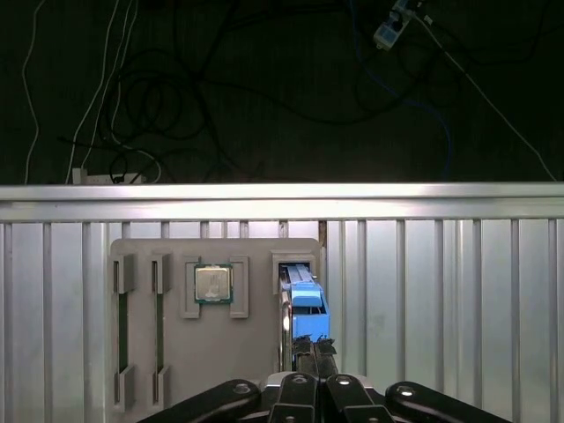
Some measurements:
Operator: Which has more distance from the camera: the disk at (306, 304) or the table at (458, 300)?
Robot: The table sits farther back.
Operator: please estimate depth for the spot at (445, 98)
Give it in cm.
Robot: The spot at (445, 98) sits about 119.1 cm away.
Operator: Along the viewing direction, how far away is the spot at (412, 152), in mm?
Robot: Somewhere near 1193 mm.
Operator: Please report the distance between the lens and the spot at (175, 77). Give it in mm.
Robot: Looks like 1178 mm.
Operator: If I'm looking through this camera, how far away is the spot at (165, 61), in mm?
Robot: 1178 mm, roughly.
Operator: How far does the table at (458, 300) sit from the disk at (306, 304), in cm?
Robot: Around 24.0 cm, point to point.
